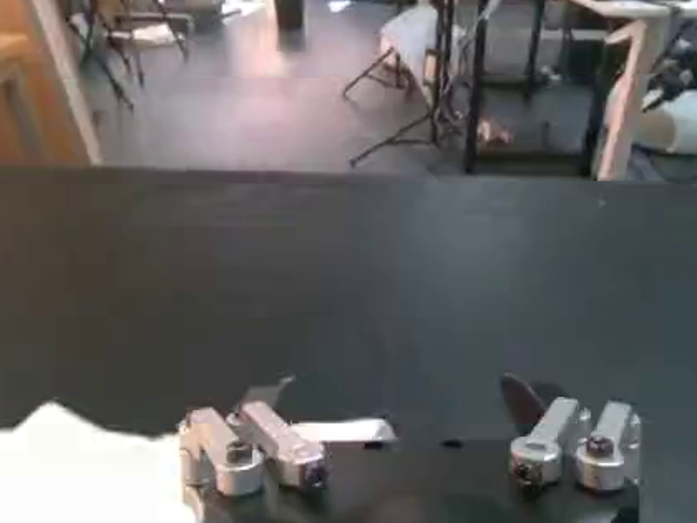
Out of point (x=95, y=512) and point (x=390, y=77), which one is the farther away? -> point (x=390, y=77)
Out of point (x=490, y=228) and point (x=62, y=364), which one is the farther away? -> point (x=490, y=228)
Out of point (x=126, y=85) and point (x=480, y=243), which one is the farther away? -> point (x=126, y=85)
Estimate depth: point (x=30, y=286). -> ~39.1 centimetres
